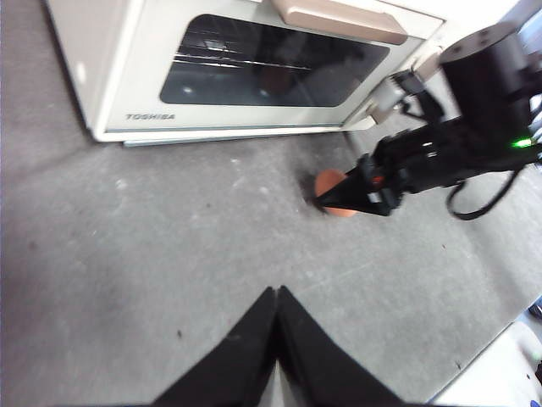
what's the forward distance to the handle from the fingertips along the gripper's pointing direction
Answer in centimetres. No need to be exact. Say it as you would aloud.
eighteen centimetres
sideways offset the handle vs gripper
Answer in centimetres. No need to be exact. Say it as you would aloud.
three centimetres to the right
To get the handle straight ahead of the gripper, up or down in its camera view?
up
